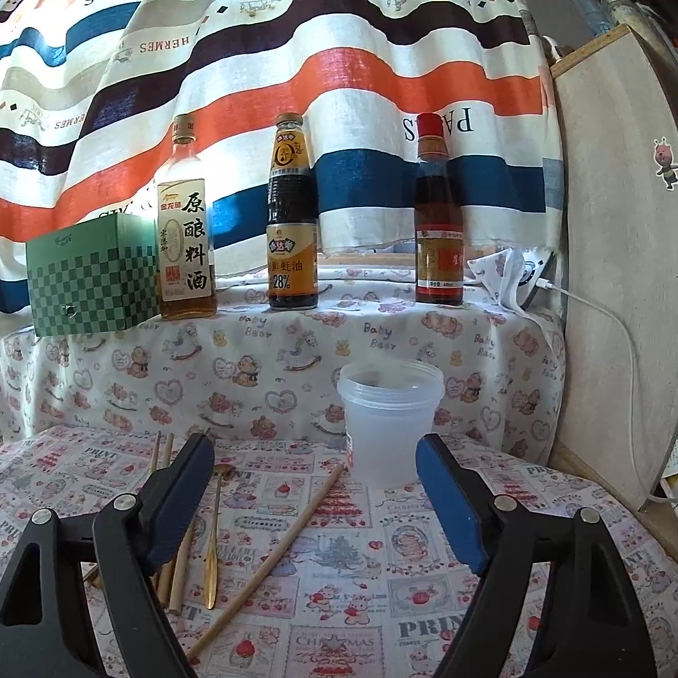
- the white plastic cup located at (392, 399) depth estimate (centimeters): 24
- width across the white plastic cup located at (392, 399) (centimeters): 8
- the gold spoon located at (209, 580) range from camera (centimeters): 16
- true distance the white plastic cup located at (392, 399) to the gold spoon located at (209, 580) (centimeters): 19
